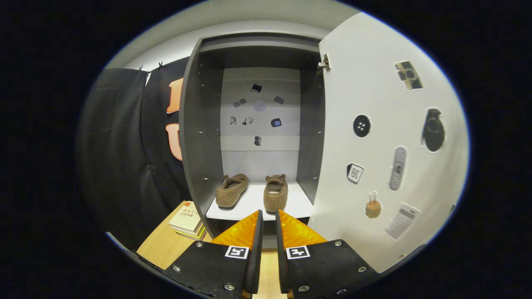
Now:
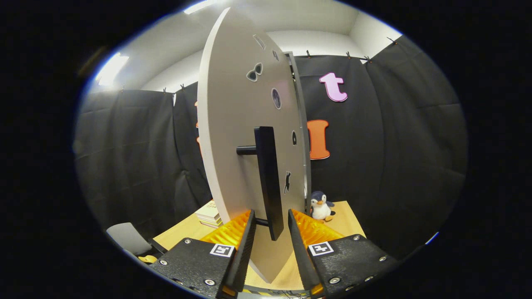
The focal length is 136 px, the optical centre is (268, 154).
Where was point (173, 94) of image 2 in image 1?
[148, 72]
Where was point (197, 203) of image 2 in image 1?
[167, 205]
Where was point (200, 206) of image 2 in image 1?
[171, 209]
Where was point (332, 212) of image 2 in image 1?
hidden
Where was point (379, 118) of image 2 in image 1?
hidden
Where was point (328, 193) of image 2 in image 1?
hidden
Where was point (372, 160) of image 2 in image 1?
hidden
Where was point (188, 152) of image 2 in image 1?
[154, 141]
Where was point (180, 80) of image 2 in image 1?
[160, 56]
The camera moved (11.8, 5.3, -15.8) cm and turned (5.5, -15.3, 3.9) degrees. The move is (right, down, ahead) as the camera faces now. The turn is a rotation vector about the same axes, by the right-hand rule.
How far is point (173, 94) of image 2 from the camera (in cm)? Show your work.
Match in image 1: (148, 72)
Lens distortion: too large to triangulate
Depth ≈ 98.4 cm
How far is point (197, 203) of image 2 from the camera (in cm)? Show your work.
Match in image 1: (167, 205)
Lens distortion: too large to triangulate
Depth ≈ 107.5 cm
